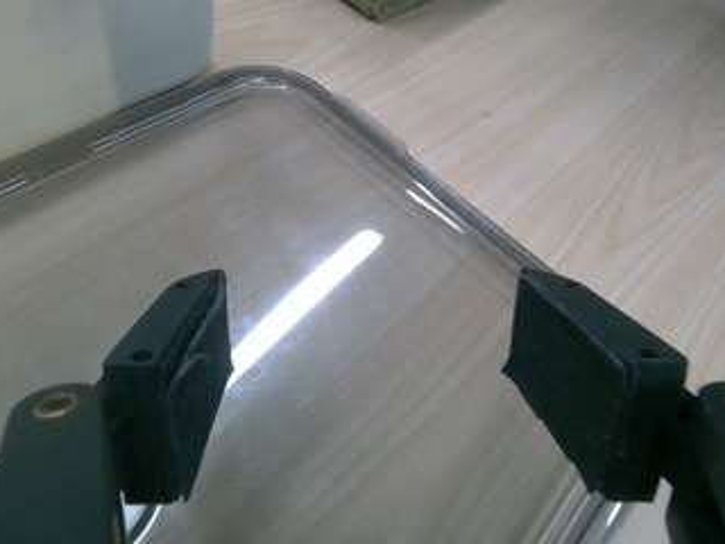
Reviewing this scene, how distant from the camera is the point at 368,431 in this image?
0.458ft

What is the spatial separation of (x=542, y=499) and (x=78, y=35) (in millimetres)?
195

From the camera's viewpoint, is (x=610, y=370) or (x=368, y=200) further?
(x=368, y=200)

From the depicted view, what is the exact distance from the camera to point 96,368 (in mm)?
131

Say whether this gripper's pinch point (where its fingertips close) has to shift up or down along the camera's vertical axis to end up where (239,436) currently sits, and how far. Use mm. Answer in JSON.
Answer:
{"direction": "down", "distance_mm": 37}

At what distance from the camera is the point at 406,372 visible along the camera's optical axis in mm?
152

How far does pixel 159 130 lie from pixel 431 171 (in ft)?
0.36

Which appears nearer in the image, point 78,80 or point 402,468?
point 402,468

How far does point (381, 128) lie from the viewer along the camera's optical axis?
0.21m

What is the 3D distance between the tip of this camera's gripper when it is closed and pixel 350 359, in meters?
0.04

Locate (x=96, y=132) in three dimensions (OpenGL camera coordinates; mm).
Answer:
(-97, 51, -171)

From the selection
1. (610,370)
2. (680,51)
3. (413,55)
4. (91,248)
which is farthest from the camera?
(680,51)

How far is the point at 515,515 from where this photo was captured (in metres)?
0.14

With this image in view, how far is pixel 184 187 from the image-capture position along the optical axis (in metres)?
0.17

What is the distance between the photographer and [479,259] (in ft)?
0.60

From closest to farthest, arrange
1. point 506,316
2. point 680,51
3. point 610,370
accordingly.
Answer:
point 610,370 < point 506,316 < point 680,51

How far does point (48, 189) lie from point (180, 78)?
0.227 ft

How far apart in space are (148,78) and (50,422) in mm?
157

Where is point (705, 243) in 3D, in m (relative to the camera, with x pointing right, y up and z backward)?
(0.144, 0.012, -0.218)

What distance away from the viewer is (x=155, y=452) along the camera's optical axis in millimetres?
66

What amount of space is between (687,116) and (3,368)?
12.71 inches

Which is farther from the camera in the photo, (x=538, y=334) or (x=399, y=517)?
(x=399, y=517)

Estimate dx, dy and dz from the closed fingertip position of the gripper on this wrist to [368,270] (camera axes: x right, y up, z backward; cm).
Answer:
(0.1, 0.8, -5.5)

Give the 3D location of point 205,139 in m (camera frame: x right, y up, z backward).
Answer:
(-0.061, 0.051, -0.185)

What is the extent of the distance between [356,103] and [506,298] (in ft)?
0.35

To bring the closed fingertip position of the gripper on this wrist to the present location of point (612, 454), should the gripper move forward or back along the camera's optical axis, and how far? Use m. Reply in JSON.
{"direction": "back", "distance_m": 0.039}

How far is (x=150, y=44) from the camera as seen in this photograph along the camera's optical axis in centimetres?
17.0
